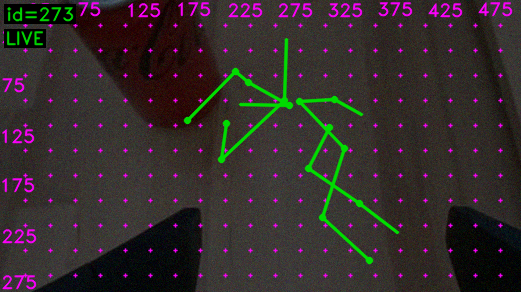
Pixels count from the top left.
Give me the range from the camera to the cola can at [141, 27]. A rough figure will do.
Estimated at 9 inches.
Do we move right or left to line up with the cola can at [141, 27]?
Easy: left.
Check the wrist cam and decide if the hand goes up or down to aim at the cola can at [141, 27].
Up, in the camera frame.
